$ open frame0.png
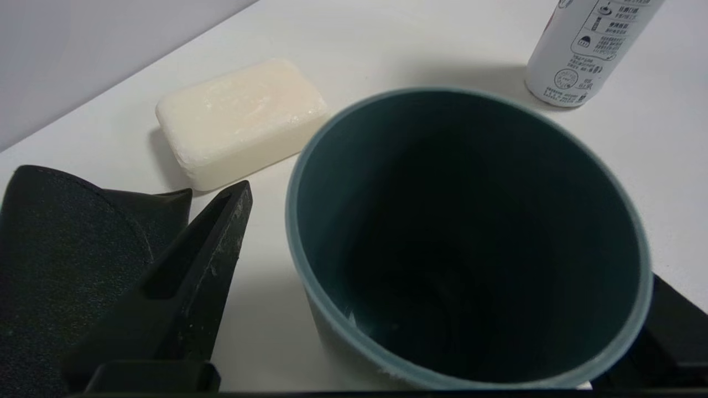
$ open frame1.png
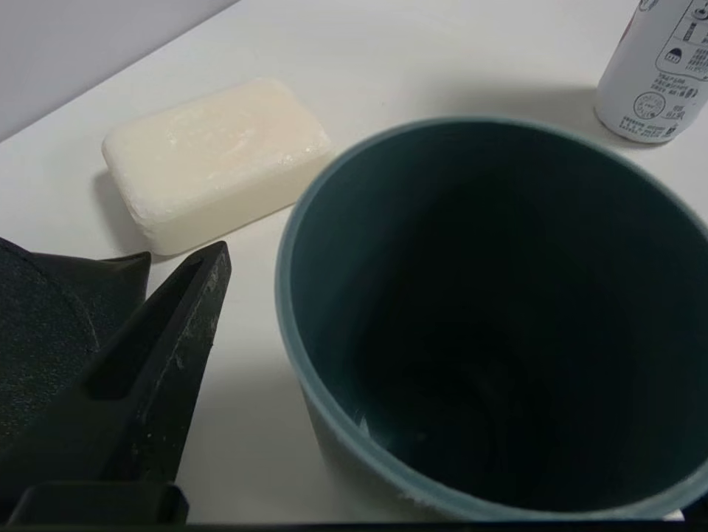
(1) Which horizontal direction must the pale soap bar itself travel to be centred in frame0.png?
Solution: right
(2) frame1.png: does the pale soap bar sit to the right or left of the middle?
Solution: left
